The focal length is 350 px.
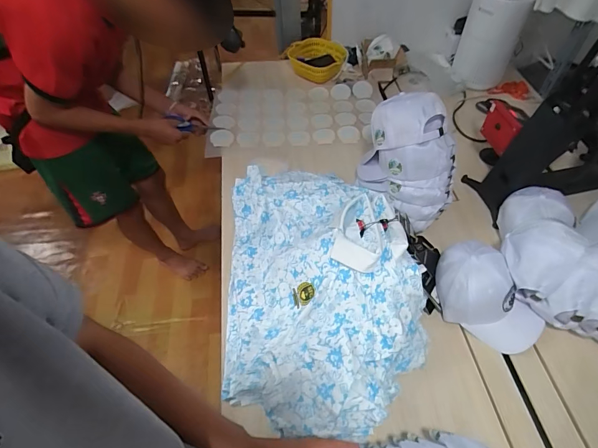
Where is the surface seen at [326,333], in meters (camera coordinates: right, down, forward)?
(0.054, 0.211, 0.666)

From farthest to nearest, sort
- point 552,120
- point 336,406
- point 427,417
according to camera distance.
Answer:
point 552,120 > point 427,417 > point 336,406

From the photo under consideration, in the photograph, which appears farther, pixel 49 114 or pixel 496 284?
pixel 49 114

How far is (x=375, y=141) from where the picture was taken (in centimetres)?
83.7

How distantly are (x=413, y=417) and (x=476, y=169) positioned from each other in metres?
0.74

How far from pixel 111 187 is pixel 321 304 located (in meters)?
0.87

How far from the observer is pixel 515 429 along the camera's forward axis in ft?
2.06

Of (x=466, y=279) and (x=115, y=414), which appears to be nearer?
(x=115, y=414)

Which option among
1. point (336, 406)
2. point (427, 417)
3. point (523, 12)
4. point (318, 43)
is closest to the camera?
point (336, 406)

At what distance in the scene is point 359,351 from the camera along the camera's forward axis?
25.28 inches

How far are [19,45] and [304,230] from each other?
708mm

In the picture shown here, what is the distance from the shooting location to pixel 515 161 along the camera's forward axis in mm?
864

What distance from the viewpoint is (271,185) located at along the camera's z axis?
88.4 cm

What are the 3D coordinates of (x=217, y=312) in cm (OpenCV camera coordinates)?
(-34.5, 38.6, 156.5)

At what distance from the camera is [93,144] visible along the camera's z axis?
114.1 cm

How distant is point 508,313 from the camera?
0.71 metres

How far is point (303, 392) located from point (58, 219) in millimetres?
1618

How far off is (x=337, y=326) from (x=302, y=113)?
834 mm

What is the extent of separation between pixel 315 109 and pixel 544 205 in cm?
78.5

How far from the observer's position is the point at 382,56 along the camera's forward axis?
4.209 feet

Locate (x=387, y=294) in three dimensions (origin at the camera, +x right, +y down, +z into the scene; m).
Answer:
(0.167, 0.131, 0.641)

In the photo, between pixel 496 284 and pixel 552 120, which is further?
pixel 552 120

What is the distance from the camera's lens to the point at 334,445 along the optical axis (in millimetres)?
521
